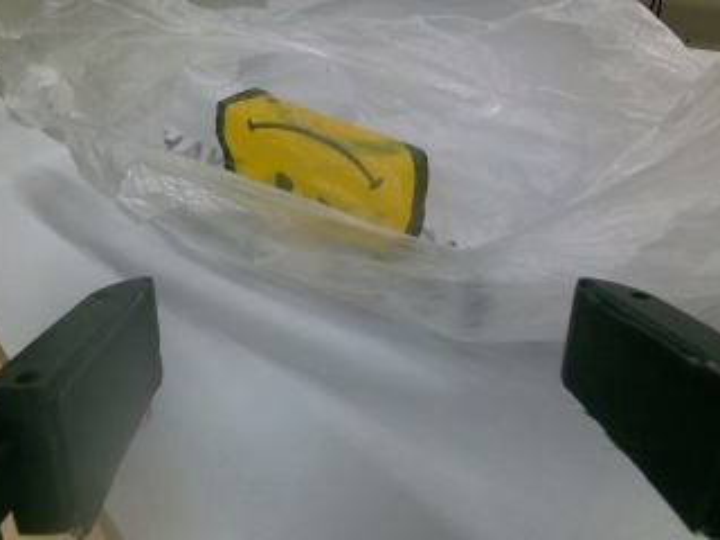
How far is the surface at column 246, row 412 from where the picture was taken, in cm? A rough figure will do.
approximately 17cm

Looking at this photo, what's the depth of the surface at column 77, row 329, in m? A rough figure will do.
approximately 0.07m

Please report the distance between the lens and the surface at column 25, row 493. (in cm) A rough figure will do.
approximately 6cm

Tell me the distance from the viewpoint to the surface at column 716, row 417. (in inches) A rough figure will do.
approximately 3in

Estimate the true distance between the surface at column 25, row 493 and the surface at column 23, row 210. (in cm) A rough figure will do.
approximately 28cm

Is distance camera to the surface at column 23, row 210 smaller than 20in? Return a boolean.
true

